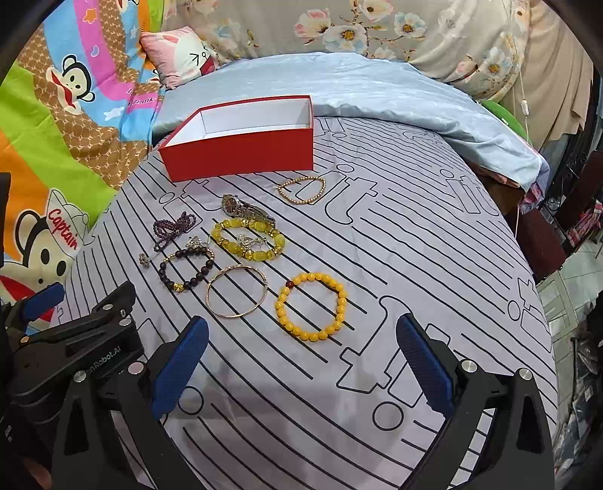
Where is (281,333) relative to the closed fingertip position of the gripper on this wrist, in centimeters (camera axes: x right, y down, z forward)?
(-1.9, 3.0, 5.9)

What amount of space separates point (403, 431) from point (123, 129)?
75.4cm

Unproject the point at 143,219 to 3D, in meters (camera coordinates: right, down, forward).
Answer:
(-0.226, -0.049, 0.274)

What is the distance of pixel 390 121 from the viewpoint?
445mm

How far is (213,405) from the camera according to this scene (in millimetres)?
147

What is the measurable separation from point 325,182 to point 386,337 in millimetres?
202

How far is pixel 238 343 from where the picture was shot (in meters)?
0.180

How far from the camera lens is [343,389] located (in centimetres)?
15.6

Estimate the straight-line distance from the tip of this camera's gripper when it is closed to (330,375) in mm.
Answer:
71

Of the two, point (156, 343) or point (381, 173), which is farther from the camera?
point (381, 173)

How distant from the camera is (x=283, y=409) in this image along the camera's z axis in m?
0.148

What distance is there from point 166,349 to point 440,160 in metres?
0.451

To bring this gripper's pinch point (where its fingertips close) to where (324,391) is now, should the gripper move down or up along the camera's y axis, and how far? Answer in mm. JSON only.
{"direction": "down", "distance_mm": 68}

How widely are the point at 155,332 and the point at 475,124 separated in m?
0.829

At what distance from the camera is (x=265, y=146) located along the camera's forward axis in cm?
28.3

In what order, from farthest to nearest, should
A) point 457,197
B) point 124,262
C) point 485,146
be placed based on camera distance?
point 485,146 > point 457,197 > point 124,262

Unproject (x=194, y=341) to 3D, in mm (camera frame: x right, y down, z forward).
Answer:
(-49, 40, 94)

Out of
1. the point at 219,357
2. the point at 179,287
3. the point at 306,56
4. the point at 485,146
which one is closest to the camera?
the point at 219,357

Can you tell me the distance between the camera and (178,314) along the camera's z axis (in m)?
0.196

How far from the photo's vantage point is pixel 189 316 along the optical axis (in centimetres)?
19.2

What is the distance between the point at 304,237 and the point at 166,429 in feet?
0.767

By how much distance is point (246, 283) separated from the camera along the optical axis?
0.218 m

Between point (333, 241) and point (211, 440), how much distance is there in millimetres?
221

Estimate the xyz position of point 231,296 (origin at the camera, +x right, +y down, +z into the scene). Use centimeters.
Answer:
(-6.6, 3.9, 21.0)

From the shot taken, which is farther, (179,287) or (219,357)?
(179,287)

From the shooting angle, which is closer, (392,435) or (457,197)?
(392,435)

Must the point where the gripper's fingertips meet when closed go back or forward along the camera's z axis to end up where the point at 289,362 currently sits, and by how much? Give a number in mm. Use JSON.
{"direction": "forward", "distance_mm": 42}
